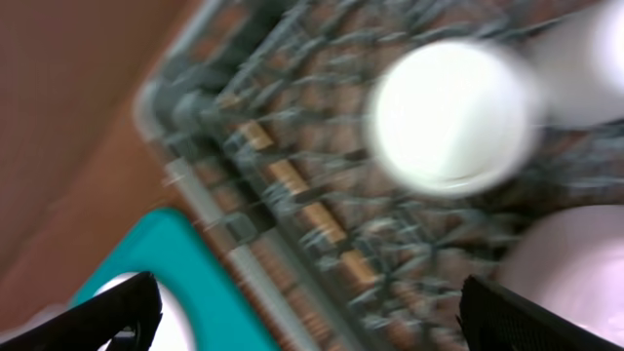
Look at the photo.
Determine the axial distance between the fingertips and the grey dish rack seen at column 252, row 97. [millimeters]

About 276 millimeters, forward only.

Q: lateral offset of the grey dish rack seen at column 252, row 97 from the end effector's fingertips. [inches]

Roughly 2.5 inches to the left for the grey dish rack seen at column 252, row 97.

